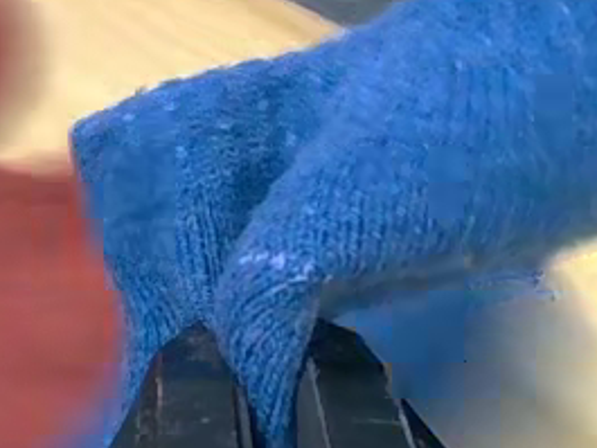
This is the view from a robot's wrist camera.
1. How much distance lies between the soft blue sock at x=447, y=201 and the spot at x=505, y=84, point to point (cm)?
1.2 centimeters.
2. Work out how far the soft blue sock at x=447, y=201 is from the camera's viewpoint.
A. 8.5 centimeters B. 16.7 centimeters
A. 8.5 centimeters
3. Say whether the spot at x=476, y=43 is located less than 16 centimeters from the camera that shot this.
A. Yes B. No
A. Yes
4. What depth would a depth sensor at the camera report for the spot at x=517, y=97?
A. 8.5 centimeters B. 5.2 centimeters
A. 8.5 centimeters
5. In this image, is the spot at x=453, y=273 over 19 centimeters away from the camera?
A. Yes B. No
B. No
